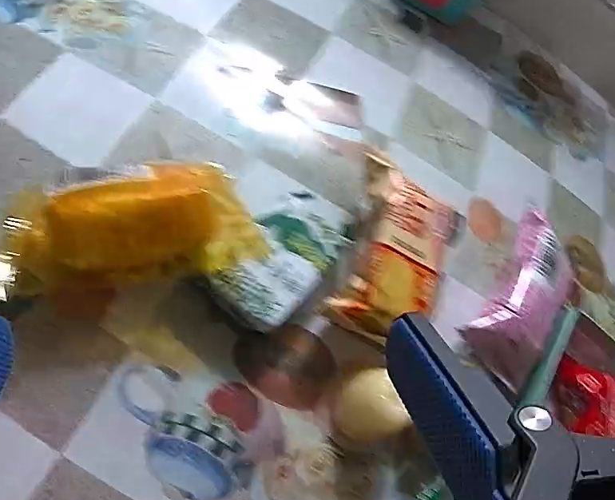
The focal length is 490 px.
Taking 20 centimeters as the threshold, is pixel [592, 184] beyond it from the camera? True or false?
true
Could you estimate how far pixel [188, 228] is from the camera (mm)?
203 millimeters
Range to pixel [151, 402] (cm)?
21 centimeters
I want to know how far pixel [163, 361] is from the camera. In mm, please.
216 millimeters
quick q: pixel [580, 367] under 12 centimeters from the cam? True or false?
false
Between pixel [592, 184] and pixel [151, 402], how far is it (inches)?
14 inches
